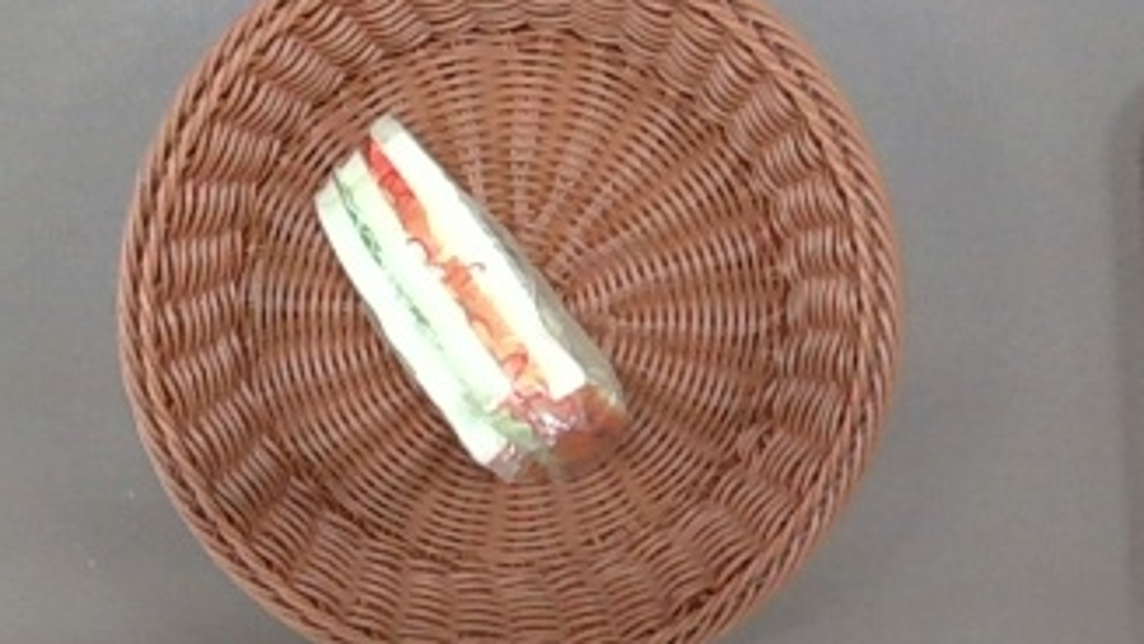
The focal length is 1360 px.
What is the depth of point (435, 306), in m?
0.464
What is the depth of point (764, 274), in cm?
54.6
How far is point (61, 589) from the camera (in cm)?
58.3
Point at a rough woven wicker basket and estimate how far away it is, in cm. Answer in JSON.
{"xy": [620, 103], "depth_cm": 52.7}
